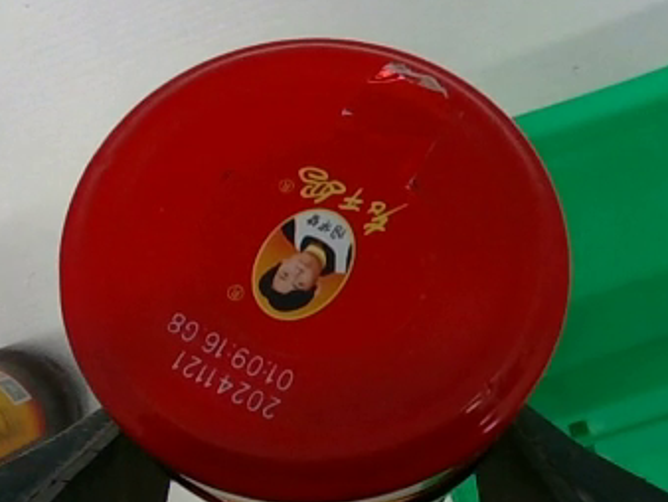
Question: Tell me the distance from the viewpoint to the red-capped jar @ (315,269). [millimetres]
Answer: 95 mm

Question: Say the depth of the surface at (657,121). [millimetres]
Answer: 344 mm

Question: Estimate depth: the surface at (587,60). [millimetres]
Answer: 351 mm

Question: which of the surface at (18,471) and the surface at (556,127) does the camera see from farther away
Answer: the surface at (556,127)

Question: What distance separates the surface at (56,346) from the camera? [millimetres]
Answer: 379 mm

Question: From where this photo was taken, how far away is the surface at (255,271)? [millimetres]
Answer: 96 mm

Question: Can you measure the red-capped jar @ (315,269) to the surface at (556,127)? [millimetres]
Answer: 205 mm

